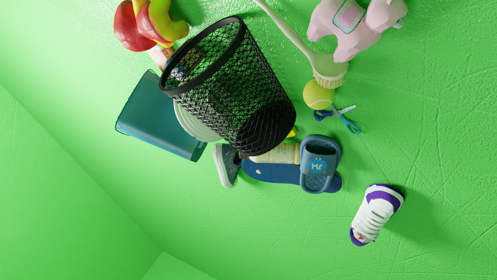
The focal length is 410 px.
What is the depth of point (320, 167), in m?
0.985
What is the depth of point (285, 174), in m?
1.106
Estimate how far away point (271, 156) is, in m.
1.036
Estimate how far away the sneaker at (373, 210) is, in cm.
104.2
